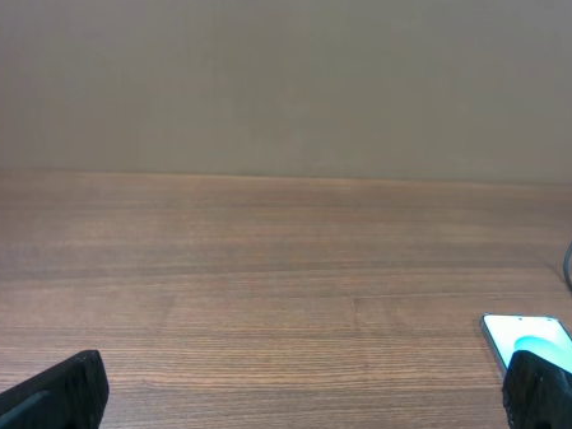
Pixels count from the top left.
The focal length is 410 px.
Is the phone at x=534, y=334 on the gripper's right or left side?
right
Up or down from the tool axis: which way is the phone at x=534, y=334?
down
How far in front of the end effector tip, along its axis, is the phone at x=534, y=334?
20.3 centimetres
